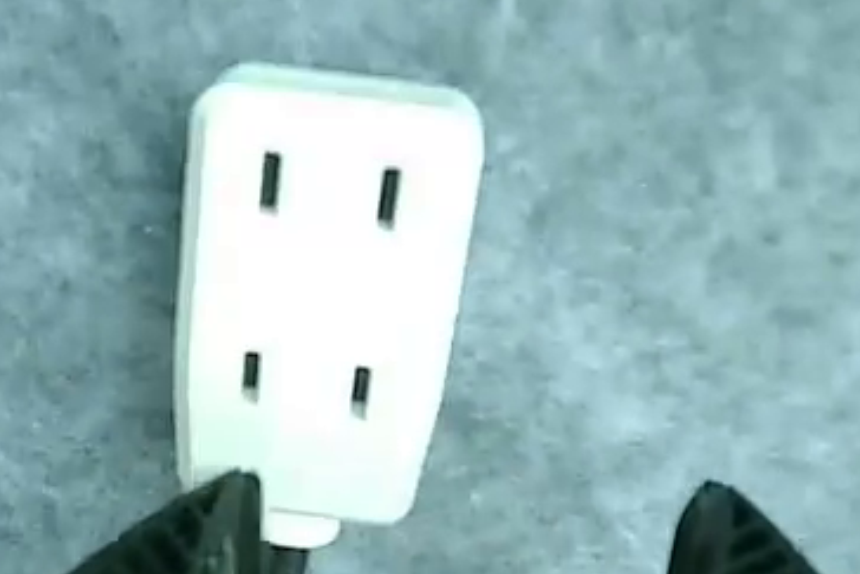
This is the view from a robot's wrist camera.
Check whether the width of the white outlet socket is under 10 mm. -> No.
